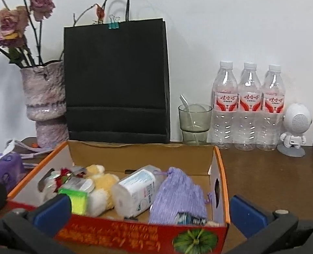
If I'm looking through this camera, how far away is pixel (x=294, y=192)? Use a full sentence.

In this image, the depth of pixel (x=294, y=192) is roughly 41 cm.

How much distance separates the camera from pixel (x=245, y=75)? Use a full sentence.

The photo places pixel (x=245, y=75) at a depth of 56 cm.

What distance is there between pixel (x=294, y=192) and the purple pouch at (x=180, y=196)? Tell me briefly.

Straight-line distance, pixel (x=294, y=192) to the purple pouch at (x=180, y=196): 25 cm.

Which of these is closer to the viewer: the purple pouch at (x=180, y=196) or pixel (x=206, y=64)? Use a full sentence.

Between the purple pouch at (x=180, y=196) and pixel (x=206, y=64), the one more in the foreground is the purple pouch at (x=180, y=196).

Please compare pixel (x=172, y=145) and pixel (x=60, y=83) and say which is nearer to the camera. Use a full sentence.

Comparing pixel (x=172, y=145) with pixel (x=60, y=83), the nearer to the camera is pixel (x=172, y=145).

